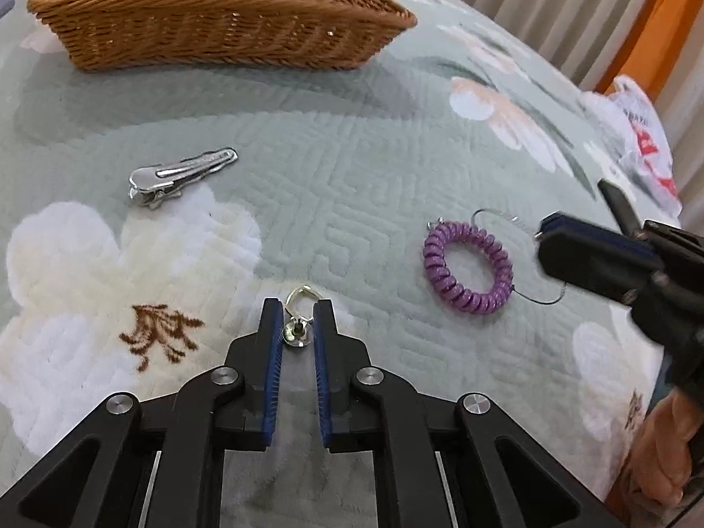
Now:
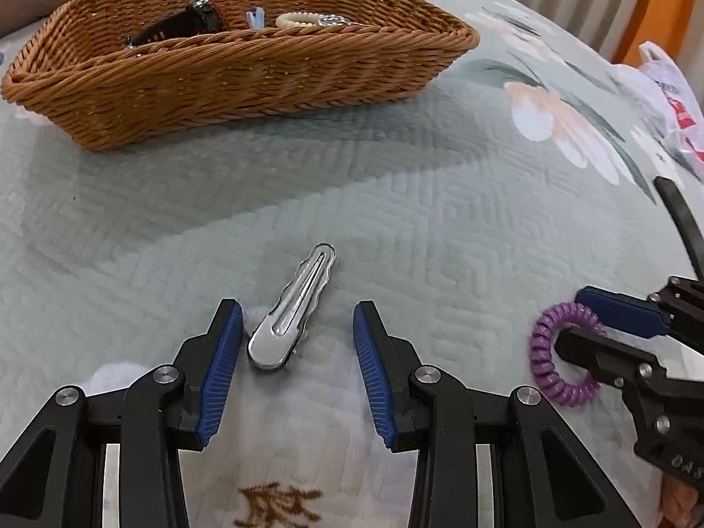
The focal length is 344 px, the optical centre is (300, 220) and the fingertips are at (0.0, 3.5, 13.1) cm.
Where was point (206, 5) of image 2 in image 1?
out of view
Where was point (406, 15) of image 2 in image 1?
[363, 4]
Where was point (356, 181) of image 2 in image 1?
[284, 111]
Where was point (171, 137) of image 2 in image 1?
[147, 68]
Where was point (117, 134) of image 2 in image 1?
[106, 57]
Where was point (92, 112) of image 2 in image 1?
[92, 34]
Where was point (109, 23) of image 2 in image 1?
out of view
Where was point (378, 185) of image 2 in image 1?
[303, 116]
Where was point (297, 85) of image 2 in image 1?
[254, 40]
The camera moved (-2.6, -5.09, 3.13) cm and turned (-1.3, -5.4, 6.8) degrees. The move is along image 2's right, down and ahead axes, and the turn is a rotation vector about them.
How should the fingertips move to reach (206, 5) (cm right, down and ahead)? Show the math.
Same point in image 1: out of view, so can't triangulate
Depth ≈ 16.4 cm
Right of the camera ≈ -5.4 cm
Down from the camera ≈ -12.3 cm
Offset = (right, down, depth) − fingertips = (-5.4, -12.3, 16.4) − (0.0, 3.5, 13.1) = (-5.4, -15.8, 3.3) cm
Between the fingers? no
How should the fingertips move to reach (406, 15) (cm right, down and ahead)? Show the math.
Same point in image 1: (363, 4)
Lens distortion: too large to triangulate
Depth ≈ 23.0 cm
Right of the camera ≈ 8.5 cm
Down from the camera ≈ -16.4 cm
Offset = (right, down, depth) − fingertips = (8.5, -16.4, 23.0) − (0.0, 3.5, 13.1) = (8.5, -19.9, 9.9) cm
Between the fingers? no
